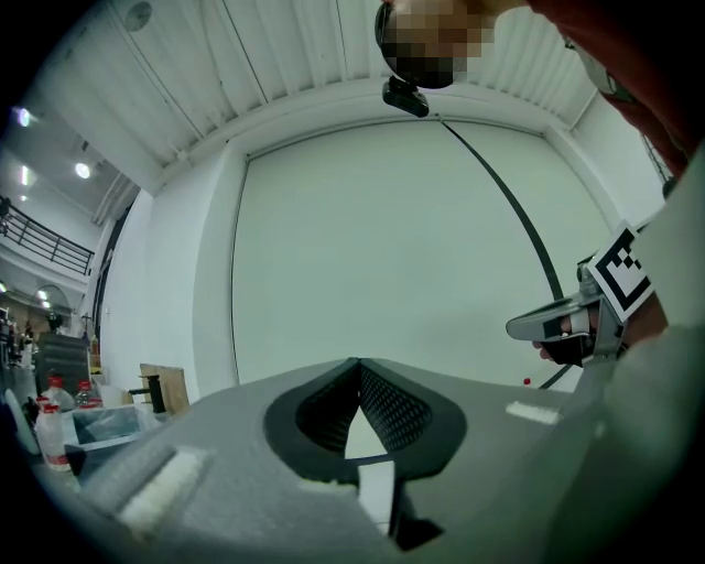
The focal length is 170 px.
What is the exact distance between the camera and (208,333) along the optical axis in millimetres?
573

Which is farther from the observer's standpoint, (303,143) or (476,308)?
(303,143)

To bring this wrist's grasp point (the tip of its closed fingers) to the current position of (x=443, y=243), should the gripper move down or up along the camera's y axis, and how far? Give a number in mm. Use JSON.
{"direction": "up", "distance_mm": 218}

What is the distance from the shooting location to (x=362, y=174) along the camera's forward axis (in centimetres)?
88.8

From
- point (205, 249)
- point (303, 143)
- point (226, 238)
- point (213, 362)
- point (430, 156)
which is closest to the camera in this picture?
point (213, 362)

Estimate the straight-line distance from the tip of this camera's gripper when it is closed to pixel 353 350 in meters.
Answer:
0.57

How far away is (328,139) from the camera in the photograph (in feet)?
3.42

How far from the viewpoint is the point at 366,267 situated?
72.5 centimetres

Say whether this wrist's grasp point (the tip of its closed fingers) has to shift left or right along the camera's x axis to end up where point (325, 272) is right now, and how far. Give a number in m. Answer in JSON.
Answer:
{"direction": "left", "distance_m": 0.145}

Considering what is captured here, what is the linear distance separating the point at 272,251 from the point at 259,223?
0.774 feet

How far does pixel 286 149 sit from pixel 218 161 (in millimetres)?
525

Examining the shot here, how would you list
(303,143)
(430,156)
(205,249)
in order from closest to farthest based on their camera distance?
(205,249) → (430,156) → (303,143)

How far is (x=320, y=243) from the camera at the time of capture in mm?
778

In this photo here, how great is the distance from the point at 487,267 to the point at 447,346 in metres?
0.42

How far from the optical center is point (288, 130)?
1017 mm

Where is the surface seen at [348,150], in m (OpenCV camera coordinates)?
(-0.051, -0.881, 0.974)

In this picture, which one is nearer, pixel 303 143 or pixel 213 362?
pixel 213 362

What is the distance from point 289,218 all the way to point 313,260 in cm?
30.6

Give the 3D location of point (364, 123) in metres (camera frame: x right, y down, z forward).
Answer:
(0.064, -1.253, 1.056)

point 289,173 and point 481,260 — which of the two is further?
point 289,173

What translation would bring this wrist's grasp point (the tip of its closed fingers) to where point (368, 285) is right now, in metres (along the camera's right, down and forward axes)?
(0.044, -0.024, 0.591)

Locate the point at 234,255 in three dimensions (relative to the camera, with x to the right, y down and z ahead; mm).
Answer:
(-690, -135, 815)

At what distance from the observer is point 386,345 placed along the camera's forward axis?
2.061 feet

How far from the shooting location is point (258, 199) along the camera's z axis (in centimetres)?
91.7

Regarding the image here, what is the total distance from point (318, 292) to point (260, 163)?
1177mm

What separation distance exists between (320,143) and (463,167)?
1027 millimetres

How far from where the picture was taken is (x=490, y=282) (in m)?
0.65
